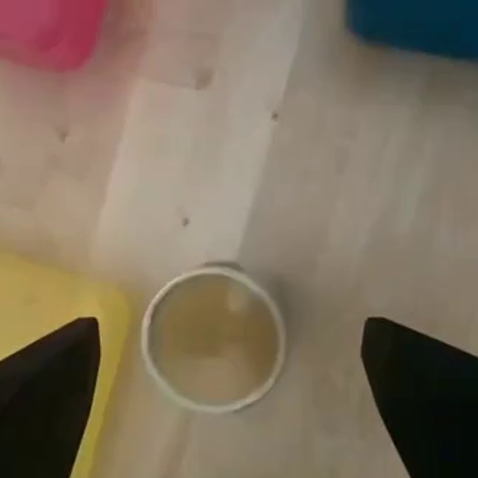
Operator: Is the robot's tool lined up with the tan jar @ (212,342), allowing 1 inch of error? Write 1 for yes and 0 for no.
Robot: 0
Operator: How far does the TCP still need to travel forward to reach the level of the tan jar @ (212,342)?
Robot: 68 millimetres along the approach axis.
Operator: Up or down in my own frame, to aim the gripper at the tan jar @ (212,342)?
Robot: It's down.
